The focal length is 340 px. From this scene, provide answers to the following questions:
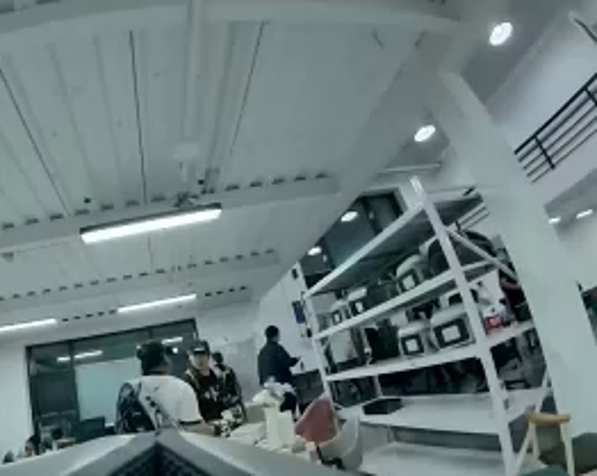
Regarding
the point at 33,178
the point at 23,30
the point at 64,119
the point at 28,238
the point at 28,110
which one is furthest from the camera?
the point at 28,238

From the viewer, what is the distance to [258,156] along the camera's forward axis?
2.933 m

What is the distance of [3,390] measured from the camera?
3339 millimetres

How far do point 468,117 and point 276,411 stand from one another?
6.995 ft

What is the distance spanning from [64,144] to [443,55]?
2579mm

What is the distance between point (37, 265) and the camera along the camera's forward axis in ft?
10.001

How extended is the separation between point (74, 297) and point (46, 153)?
275.5 cm

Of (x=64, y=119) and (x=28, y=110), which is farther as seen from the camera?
(x=64, y=119)

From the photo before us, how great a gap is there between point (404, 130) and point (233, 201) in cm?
155.6

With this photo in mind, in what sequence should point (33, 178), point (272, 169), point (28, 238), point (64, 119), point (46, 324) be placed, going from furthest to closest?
point (46, 324), point (272, 169), point (28, 238), point (33, 178), point (64, 119)

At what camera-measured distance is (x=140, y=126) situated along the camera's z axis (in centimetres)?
208.5

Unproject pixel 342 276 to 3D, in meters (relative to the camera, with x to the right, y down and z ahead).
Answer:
(0.393, 0.335, 3.167)

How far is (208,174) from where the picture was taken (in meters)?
2.892

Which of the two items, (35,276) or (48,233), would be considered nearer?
(48,233)

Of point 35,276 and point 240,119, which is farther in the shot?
point 35,276

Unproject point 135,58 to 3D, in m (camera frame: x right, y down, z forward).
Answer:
(-0.811, -1.014, 1.634)

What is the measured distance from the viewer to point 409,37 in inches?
92.51

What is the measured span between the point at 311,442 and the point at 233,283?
3.452 m

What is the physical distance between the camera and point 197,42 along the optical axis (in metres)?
1.461

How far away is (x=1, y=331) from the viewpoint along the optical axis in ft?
11.645

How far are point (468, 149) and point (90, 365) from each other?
488.8cm

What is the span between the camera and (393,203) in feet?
25.483

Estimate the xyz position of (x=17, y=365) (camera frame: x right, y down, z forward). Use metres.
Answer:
(-3.836, 1.852, 3.552)
